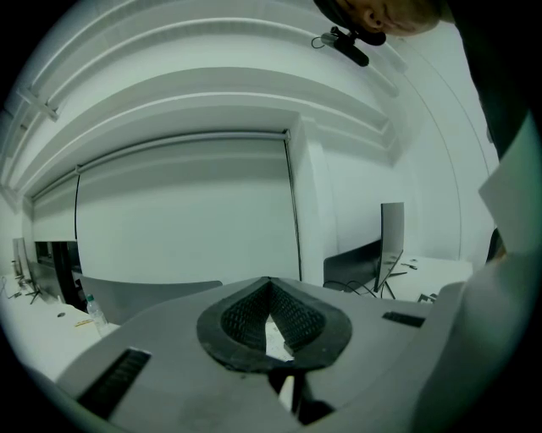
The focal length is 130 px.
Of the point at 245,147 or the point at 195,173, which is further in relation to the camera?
the point at 245,147

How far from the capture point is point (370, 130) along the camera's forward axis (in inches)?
32.32

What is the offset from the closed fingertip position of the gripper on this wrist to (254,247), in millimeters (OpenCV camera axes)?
(-92, 132, 599)

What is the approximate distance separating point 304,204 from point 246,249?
413 millimetres

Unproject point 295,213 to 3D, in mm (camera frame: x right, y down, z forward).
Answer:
(160, -8, 778)

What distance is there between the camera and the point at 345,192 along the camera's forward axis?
0.660 meters

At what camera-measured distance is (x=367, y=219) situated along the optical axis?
0.699 m

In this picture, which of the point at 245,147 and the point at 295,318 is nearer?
the point at 295,318

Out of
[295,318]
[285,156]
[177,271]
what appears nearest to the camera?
[295,318]

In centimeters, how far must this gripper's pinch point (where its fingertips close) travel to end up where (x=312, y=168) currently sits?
60.1

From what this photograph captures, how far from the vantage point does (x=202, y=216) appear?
654mm

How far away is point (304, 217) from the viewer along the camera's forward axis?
702 mm

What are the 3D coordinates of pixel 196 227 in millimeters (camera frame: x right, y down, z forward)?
(-401, 72, 641)

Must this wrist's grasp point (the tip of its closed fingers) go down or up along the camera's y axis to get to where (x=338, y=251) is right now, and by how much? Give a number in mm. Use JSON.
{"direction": "down", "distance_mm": 141}

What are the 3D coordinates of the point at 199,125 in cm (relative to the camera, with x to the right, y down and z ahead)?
(-40.9, -52.5, 60.1)

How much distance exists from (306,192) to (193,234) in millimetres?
659

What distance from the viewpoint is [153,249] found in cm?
56.7

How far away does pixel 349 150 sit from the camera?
0.707 m

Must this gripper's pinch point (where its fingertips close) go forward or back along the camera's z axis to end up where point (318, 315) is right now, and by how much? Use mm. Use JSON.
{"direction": "back", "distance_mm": 63}

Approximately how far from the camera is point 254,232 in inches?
28.18

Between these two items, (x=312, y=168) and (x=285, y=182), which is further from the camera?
(x=285, y=182)

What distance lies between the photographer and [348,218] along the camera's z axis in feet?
2.135

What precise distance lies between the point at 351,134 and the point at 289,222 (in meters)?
0.794

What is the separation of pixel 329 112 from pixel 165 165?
1135 millimetres

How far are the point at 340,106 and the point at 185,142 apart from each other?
3.650 ft

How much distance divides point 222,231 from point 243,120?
655 mm

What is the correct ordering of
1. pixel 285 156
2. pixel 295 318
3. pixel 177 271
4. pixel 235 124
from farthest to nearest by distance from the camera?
pixel 285 156 > pixel 235 124 > pixel 177 271 > pixel 295 318
